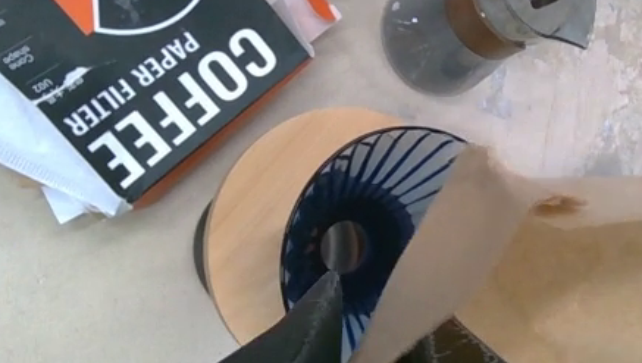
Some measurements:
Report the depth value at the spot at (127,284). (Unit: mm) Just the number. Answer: 378
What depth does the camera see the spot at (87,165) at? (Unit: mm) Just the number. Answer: 328
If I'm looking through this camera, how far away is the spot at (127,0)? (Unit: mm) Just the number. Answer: 335
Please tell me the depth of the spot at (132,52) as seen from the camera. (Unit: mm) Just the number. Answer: 335
